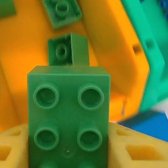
Horizontal alignment with the orange-yellow bin near (22, 59) requires moving which way, left or right?
=> It's left for the orange-yellow bin near (22, 59).
How far forward of the tool tip is the orange-yellow bin near (22, 59), along the tool axis? A rough figure will do.
=> Around 114mm forward.
